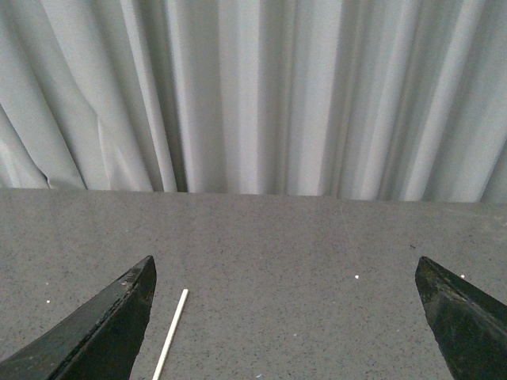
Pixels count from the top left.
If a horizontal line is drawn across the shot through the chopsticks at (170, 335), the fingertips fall above it.
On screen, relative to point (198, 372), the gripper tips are higher.
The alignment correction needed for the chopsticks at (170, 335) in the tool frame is 111 mm left and 276 mm down.
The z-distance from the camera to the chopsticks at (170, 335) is 388 mm.
